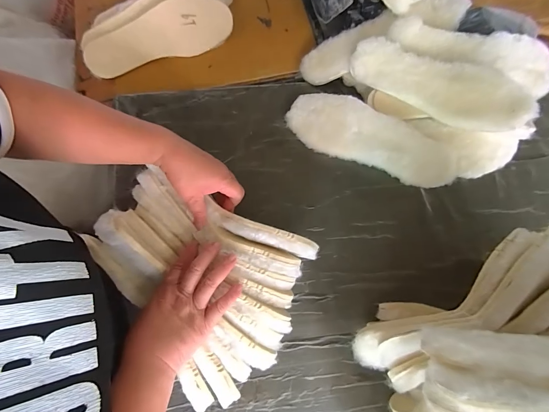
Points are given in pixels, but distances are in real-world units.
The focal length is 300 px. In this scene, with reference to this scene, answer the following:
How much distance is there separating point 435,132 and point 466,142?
0.053 m

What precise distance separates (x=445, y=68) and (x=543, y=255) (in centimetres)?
30.3

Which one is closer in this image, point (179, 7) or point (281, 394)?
point (281, 394)

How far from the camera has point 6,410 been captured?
0.178 metres

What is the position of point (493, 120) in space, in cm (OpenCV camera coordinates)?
(32.7, -12.9, 45.4)

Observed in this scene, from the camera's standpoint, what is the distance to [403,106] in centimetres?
50.4

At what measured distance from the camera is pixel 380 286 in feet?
1.612

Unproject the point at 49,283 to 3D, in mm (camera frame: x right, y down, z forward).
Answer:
(-163, 56, 212)

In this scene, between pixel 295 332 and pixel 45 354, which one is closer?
pixel 45 354

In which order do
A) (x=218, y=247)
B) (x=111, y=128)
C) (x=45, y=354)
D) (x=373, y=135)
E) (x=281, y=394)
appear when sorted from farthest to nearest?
1. (x=373, y=135)
2. (x=281, y=394)
3. (x=218, y=247)
4. (x=111, y=128)
5. (x=45, y=354)

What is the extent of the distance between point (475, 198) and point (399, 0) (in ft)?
1.164

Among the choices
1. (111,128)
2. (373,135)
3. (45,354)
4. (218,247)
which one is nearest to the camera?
(45,354)

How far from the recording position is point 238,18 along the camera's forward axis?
1.952ft

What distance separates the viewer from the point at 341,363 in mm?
466

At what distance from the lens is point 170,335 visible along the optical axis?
0.329 metres

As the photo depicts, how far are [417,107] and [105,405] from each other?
1.796 ft

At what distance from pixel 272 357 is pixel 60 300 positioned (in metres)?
0.271

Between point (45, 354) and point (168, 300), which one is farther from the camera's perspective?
point (168, 300)

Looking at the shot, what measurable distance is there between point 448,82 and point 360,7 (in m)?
0.205

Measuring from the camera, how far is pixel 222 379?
0.362m

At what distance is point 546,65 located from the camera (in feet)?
1.649

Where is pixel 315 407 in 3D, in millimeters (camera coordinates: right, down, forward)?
(59, 298, 449)

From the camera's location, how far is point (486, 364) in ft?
0.873
